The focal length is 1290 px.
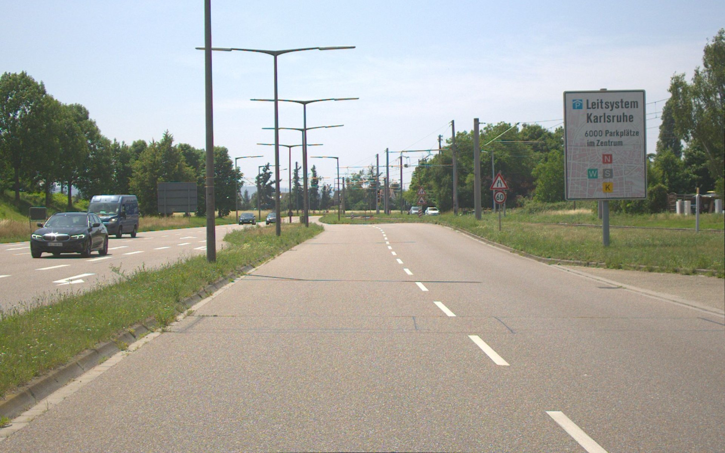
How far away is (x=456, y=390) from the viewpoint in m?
11.1

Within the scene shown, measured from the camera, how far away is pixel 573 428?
921cm

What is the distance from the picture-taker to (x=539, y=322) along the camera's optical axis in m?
17.9

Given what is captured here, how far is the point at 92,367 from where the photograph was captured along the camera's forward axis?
12078mm

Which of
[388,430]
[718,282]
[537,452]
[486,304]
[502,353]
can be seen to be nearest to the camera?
[537,452]

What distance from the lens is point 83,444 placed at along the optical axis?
28.0ft

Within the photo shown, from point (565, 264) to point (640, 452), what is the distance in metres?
27.7

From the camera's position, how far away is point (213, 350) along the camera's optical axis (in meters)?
14.0

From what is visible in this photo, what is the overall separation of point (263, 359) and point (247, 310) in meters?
6.52

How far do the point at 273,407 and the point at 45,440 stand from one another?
197 centimetres

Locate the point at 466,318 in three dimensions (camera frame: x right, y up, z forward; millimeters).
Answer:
(1542, -1379, 18672)

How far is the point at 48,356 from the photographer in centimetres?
1141

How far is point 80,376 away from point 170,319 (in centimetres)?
532

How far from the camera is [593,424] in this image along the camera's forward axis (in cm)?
936

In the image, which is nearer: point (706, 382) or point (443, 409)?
point (443, 409)

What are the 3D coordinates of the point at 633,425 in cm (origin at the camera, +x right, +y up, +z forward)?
(198, -147, 941)

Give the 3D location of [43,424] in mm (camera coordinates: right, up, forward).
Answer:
(-2258, -1438, 9245)

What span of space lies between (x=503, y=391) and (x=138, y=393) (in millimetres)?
3091

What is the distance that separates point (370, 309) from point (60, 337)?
7.93m

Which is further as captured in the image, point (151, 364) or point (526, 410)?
point (151, 364)

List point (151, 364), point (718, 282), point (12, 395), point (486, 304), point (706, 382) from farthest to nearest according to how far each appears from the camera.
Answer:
point (718, 282) → point (486, 304) → point (151, 364) → point (706, 382) → point (12, 395)

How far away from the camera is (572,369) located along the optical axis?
12660mm
